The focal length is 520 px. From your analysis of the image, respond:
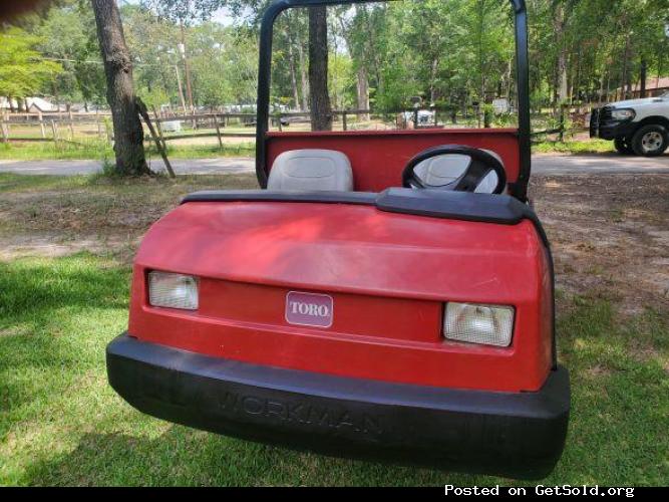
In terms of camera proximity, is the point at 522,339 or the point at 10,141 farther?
the point at 10,141

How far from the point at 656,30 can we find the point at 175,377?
22.3 m

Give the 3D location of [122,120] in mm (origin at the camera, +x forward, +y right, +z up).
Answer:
(9625, -3936, 2416)

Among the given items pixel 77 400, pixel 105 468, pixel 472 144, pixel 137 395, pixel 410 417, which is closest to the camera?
pixel 410 417

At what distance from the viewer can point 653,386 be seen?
261 cm

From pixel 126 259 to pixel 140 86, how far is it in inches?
2849

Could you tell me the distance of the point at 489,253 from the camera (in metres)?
1.47

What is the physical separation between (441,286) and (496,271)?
157mm

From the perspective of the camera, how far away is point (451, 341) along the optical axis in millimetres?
1493

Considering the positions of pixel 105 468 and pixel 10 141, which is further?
pixel 10 141

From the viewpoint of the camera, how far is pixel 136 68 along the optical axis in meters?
64.8

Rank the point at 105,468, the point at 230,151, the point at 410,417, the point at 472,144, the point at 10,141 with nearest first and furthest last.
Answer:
the point at 410,417, the point at 105,468, the point at 472,144, the point at 230,151, the point at 10,141

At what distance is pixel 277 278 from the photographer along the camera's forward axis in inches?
62.6

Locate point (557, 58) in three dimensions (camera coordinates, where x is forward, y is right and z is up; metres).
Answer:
(20.19, 8.69, 7.49)

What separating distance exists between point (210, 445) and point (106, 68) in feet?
30.1

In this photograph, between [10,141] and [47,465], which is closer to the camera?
[47,465]

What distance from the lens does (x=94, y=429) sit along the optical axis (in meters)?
2.35

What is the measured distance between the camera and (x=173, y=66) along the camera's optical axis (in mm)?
73938

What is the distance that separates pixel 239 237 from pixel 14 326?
2440mm

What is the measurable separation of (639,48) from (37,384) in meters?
26.9

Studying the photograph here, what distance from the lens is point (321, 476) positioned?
2.08 m

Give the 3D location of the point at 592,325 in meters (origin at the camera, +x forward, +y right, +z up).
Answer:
(3.31, 1.65, -0.48)

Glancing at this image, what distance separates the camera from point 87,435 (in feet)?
7.55
